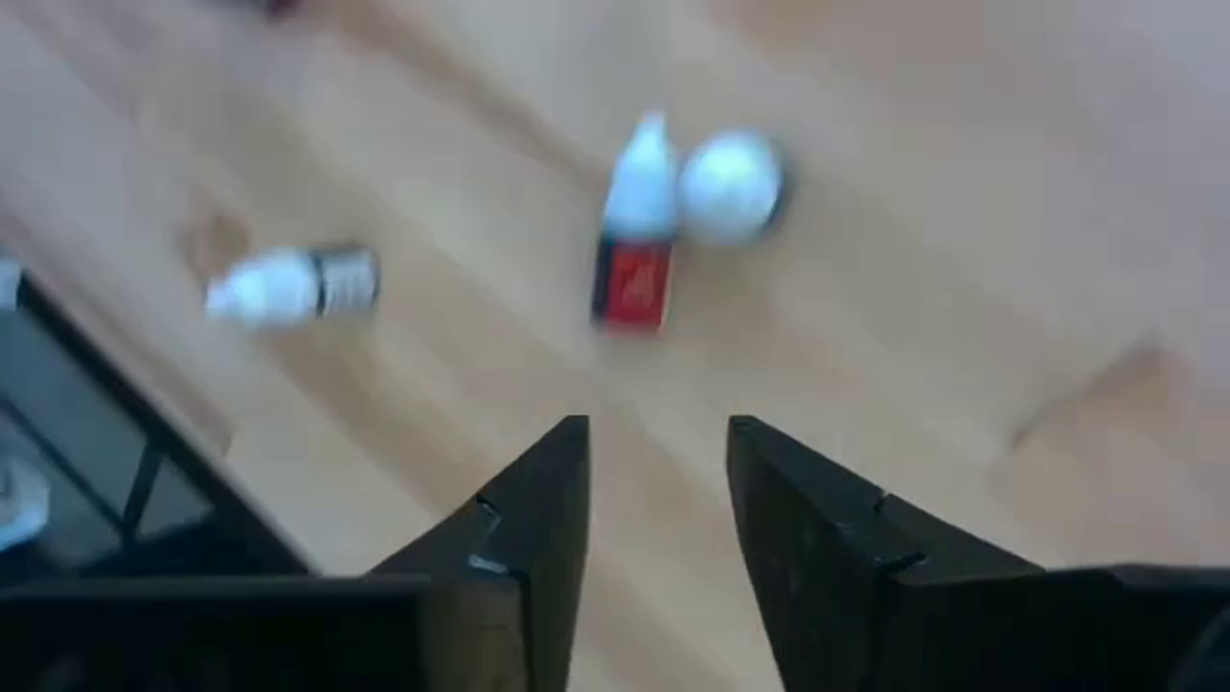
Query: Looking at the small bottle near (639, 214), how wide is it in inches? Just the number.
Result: 0.7
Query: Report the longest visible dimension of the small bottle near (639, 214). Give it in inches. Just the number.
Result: 1.9
